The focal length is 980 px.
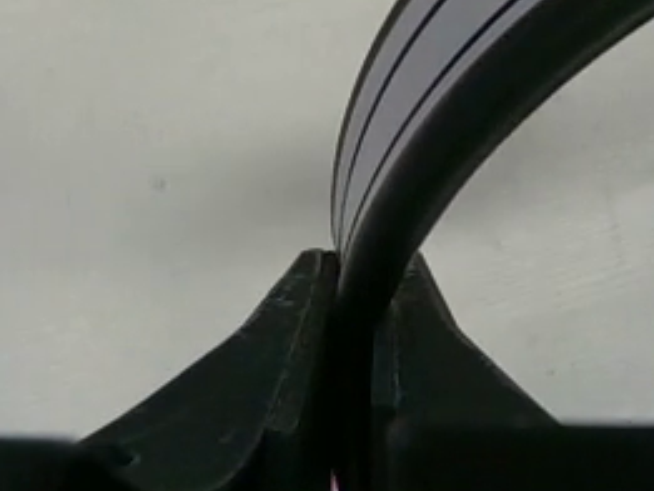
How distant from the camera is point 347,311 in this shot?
0.12 meters

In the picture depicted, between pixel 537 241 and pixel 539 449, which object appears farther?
pixel 537 241

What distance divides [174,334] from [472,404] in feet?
1.00

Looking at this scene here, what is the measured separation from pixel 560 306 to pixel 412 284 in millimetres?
285

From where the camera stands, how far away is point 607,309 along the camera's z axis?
1.305ft

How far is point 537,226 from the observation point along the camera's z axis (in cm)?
39.0

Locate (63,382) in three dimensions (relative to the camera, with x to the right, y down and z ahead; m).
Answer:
(-0.098, 0.050, 0.380)

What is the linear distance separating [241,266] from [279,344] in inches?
10.87

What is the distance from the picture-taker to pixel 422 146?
0.336 ft

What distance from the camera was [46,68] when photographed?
362 millimetres

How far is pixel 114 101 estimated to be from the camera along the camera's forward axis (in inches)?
14.42

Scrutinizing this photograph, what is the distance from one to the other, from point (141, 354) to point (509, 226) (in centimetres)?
15.1

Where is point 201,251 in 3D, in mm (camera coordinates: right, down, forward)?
(-47, 2, 378)

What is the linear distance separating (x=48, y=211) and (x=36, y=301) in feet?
0.11

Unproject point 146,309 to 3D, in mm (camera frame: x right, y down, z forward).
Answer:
(-67, 23, 379)

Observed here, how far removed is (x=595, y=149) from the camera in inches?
15.26

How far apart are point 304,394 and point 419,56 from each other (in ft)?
0.14

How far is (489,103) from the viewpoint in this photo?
9.7cm

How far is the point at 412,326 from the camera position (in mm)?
109
